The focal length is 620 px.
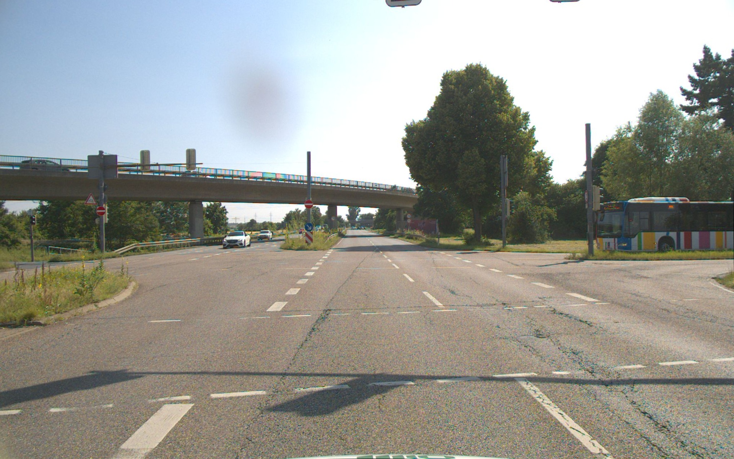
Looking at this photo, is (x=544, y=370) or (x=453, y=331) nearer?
(x=544, y=370)

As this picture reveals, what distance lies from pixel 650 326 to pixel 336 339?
5050mm

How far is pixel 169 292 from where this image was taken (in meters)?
14.6

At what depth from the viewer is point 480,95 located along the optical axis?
168 ft

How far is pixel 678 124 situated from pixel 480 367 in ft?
150

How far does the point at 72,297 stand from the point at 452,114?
140 ft

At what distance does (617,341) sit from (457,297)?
5.49 metres

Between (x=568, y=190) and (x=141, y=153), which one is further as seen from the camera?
(x=568, y=190)

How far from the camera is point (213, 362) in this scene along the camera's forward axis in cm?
693

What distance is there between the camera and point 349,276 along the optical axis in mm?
19765

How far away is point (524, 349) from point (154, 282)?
12.6m

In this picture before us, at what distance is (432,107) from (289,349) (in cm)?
5016

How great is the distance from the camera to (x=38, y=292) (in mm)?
11967

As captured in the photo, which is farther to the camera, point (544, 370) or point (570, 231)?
point (570, 231)

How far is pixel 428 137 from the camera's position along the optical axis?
5220 centimetres

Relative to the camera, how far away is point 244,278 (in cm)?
1905

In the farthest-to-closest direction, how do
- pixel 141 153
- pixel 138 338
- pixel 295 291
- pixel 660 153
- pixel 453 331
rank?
pixel 660 153
pixel 141 153
pixel 295 291
pixel 453 331
pixel 138 338

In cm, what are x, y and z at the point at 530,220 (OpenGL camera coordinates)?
(1637, 48, -6411)

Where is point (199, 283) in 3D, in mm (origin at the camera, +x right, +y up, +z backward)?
(-4795, -1525, -17055)

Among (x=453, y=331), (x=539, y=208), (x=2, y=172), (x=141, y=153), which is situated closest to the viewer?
(x=453, y=331)

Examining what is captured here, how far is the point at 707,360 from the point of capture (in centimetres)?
725

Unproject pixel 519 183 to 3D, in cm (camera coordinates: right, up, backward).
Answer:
(1178, 327, -4961)

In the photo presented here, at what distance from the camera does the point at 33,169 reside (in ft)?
170
